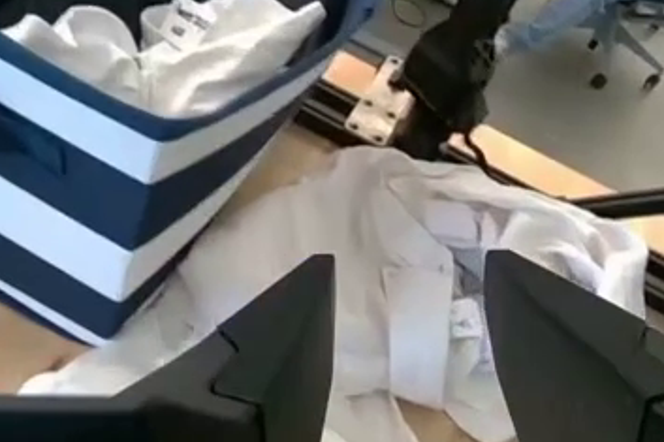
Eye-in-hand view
### How far do I need to slide sideways to line up with the white cloth at (175, 74)?
a) 13.4 cm to the left
b) 13.4 cm to the right
a

### How far away along the pointing direction is the white cloth at (175, 74) from the gripper fingertips?
a) 33.4 cm
b) 58.6 cm
a

